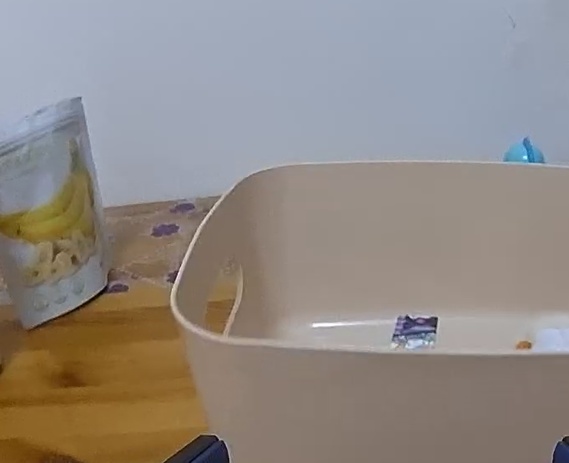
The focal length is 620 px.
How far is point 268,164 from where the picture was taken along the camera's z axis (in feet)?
2.248

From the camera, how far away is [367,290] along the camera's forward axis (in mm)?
416

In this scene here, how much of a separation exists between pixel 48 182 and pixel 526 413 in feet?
1.274

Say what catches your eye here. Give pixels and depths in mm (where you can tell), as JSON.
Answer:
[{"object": "small purple packet", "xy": [414, 331]}, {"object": "beige plastic bin", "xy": [479, 410], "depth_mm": 209}, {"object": "banana-chip pouch", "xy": [40, 226], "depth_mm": 459}, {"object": "wooden counter", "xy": [2, 419], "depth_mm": 365}]

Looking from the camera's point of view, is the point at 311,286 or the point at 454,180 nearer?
the point at 454,180

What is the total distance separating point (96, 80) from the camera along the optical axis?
0.636 m

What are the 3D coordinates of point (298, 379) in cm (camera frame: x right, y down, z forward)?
(0.4, 5.2, 21.6)

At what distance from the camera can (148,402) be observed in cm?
37.3

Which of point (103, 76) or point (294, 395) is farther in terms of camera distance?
point (103, 76)

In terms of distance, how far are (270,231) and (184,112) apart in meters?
0.307

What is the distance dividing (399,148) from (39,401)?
0.467 m

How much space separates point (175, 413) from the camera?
14.25 inches

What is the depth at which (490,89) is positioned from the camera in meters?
0.662

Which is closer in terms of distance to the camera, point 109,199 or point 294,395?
point 294,395

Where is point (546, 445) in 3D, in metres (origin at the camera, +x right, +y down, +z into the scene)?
(0.100, 0.082, 0.214)

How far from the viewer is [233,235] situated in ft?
1.159

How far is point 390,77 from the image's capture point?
2.142 ft

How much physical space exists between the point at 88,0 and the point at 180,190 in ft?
0.772
